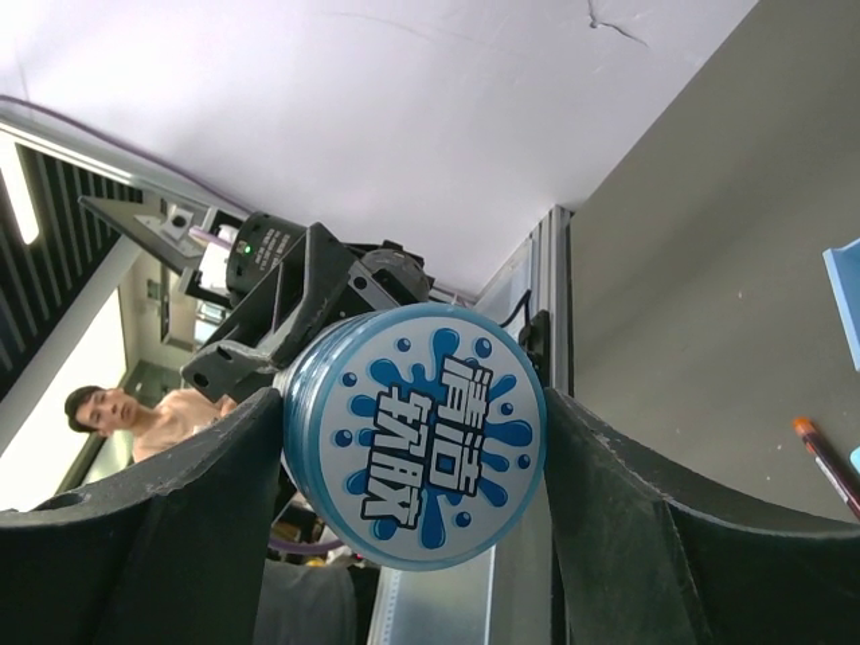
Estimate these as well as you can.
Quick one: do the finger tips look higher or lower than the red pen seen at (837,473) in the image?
Higher.
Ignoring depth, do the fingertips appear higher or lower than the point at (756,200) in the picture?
Lower.
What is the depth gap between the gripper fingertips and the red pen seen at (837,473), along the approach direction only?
~0.045m.
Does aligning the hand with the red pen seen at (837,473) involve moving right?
Yes.
